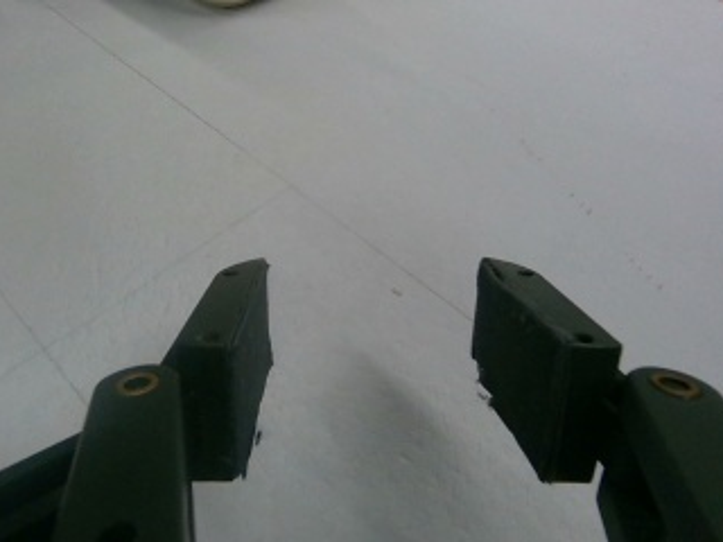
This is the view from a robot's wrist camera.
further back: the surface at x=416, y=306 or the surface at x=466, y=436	surface at x=416, y=306
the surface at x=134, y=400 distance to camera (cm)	6
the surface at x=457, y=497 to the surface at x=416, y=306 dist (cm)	5
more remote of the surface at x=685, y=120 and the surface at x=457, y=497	surface at x=685, y=120
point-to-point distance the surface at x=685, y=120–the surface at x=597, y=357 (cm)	21
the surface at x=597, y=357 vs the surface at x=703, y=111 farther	surface at x=703, y=111
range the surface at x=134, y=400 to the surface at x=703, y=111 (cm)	27
